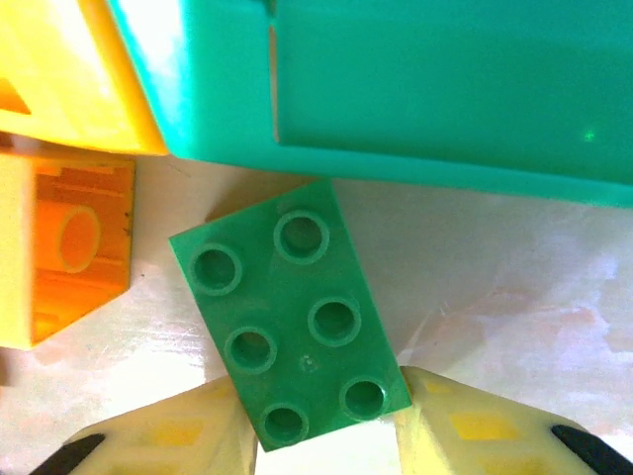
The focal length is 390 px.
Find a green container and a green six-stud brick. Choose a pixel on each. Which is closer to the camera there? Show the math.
Green container: pixel (445, 89), depth ≈ 4.3 cm
Green six-stud brick: pixel (292, 327), depth ≈ 7.3 cm
Comparison: 4.3 < 7.3
Closer to the camera: green container
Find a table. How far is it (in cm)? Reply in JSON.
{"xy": [514, 297], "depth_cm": 9.0}
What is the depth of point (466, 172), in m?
0.051
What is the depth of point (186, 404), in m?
0.074
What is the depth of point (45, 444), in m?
0.102
